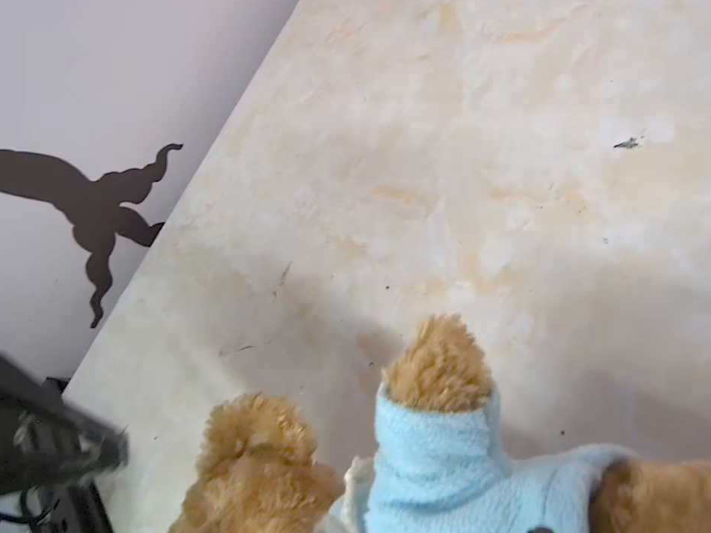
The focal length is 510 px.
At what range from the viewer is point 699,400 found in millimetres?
202

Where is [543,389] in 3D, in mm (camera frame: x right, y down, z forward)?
(99, 60, 253)

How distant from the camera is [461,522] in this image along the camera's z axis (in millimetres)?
153

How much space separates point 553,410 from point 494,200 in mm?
137

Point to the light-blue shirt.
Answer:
(433, 504)

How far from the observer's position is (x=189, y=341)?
1.695ft

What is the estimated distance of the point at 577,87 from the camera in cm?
31.8

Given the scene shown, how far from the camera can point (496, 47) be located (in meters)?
0.39

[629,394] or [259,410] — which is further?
[259,410]

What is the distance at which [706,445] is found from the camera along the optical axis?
0.634 ft

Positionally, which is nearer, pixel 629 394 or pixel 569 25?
pixel 629 394

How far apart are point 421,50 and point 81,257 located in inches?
19.75

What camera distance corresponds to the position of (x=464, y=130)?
1.229ft

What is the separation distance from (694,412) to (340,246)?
278 mm

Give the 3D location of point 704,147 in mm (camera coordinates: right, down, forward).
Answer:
(184, -59, 243)

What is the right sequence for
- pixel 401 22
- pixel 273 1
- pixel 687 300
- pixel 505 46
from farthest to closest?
pixel 273 1, pixel 401 22, pixel 505 46, pixel 687 300

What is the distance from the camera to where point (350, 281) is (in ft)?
1.29

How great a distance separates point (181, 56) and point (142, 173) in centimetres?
15.1
